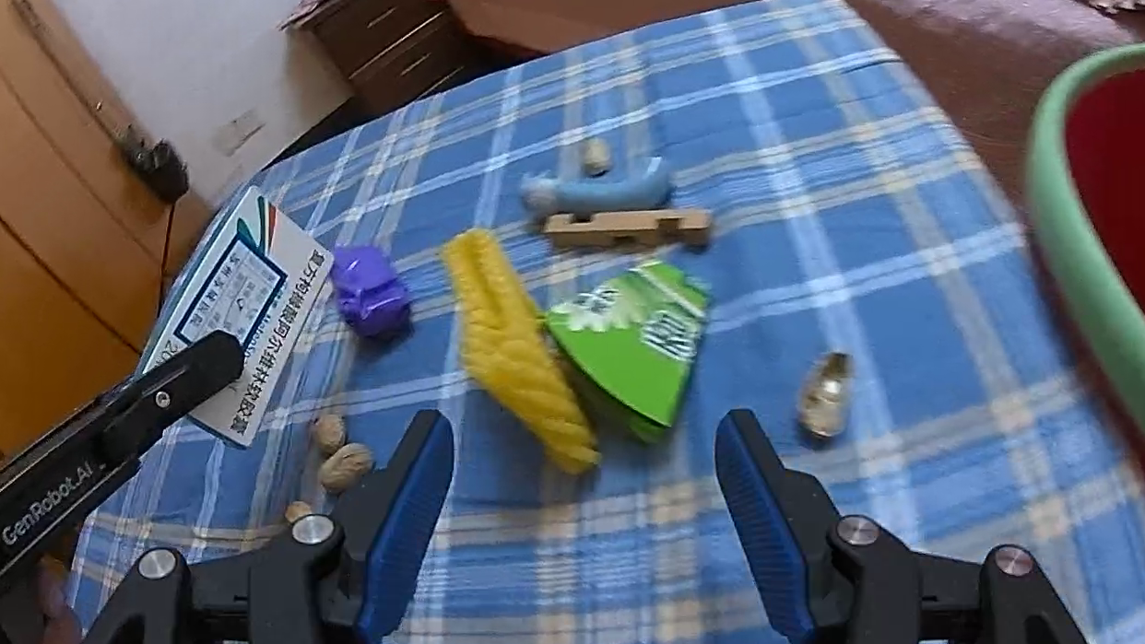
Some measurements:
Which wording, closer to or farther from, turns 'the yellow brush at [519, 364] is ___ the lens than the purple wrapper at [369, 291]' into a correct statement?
Closer to.
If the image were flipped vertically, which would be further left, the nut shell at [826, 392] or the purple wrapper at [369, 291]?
The purple wrapper.
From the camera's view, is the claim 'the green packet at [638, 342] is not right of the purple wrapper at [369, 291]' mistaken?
Yes.
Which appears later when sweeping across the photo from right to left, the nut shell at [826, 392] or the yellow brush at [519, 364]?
The yellow brush.
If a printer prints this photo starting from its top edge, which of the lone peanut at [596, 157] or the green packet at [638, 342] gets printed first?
The lone peanut.
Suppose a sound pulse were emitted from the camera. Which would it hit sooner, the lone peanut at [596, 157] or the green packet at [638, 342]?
The green packet.
